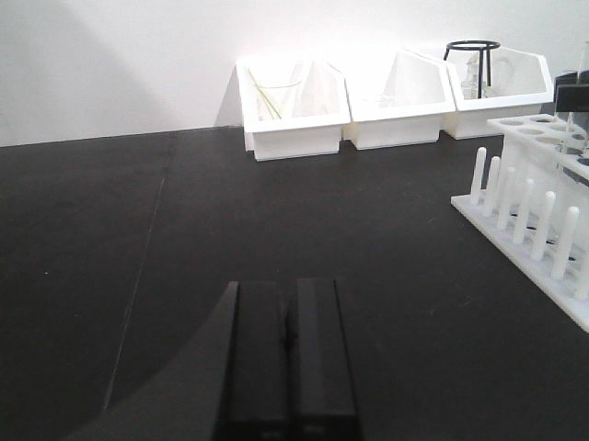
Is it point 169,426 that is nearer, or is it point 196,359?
point 169,426

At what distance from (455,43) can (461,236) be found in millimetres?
447

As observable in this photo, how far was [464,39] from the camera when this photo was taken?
869 millimetres

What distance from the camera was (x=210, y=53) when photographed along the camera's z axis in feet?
2.695

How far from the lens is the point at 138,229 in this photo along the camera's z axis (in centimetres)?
52.9

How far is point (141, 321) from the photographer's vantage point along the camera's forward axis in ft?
1.276

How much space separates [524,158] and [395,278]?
18.1cm

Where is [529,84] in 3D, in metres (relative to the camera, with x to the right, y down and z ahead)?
(0.392, -0.184, 0.725)

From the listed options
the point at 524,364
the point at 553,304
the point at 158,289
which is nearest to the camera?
the point at 524,364

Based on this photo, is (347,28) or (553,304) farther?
(347,28)

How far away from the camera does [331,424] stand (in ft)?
0.227

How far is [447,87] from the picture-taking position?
0.685 meters

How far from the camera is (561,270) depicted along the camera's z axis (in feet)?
1.264

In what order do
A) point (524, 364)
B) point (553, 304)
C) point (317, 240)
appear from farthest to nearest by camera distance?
point (317, 240), point (553, 304), point (524, 364)

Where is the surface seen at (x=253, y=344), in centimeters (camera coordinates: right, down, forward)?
(-0.6, 2.9, 9.1)

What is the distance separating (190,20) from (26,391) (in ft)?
2.128

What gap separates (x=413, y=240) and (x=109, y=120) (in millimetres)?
628

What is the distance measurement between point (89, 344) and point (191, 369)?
1.093 feet

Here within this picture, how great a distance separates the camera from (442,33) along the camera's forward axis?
858mm

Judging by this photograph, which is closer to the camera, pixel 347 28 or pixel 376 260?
pixel 376 260

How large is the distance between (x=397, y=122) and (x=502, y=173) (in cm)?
23.6

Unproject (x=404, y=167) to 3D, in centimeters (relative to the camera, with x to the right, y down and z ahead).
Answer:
(17.0, -4.5, 63.8)

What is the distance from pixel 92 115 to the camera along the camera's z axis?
845mm
